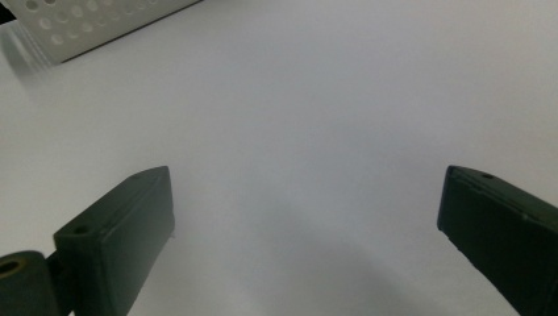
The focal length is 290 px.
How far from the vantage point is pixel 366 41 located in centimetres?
25.1

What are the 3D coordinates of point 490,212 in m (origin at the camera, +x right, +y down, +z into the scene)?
(0.054, 0.014, 0.072)

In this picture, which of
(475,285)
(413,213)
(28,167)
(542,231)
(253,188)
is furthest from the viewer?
(28,167)

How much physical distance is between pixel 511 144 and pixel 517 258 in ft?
0.435

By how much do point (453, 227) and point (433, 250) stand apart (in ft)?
0.193

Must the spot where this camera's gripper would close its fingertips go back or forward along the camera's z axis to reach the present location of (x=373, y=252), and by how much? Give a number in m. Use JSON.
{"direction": "forward", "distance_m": 0.026}

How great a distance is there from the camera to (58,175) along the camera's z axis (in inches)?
7.72

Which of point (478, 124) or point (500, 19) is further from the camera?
point (500, 19)

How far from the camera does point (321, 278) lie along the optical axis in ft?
0.440

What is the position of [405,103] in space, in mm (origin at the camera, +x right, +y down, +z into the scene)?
(89, -38, 198)

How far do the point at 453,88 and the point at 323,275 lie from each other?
16.1 centimetres

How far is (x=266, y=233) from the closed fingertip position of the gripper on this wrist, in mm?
54

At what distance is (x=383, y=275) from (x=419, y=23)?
0.764 ft

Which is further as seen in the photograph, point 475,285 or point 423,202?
point 423,202

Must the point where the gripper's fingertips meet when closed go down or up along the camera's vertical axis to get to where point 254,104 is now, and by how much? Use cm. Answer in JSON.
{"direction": "up", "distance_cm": 4.6}

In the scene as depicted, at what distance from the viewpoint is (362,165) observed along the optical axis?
0.560 ft

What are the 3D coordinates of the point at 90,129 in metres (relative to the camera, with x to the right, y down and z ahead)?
(-0.147, -0.022, 0.222)

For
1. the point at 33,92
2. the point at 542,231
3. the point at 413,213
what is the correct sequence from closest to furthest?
the point at 542,231, the point at 413,213, the point at 33,92

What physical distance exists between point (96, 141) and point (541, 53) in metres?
0.339

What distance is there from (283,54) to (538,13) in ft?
0.725

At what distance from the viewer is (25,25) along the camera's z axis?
0.258 meters

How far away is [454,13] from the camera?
26.1cm

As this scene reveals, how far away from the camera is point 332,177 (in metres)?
0.168

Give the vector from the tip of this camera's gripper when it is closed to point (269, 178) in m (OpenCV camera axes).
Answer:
(-0.014, 0.006, 0.061)

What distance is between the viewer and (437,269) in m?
0.130

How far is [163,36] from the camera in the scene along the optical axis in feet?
0.994

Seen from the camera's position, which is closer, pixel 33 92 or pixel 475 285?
pixel 475 285
